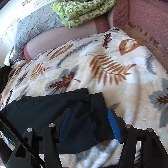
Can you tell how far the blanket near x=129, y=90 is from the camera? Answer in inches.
6.7 inches
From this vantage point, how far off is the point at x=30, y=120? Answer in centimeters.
17.8 centimeters
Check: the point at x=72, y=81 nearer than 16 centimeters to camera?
No
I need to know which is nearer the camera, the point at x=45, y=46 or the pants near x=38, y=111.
The pants near x=38, y=111
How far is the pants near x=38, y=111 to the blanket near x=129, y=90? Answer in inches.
9.7 inches
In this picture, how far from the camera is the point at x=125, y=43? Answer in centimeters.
29.2 centimeters
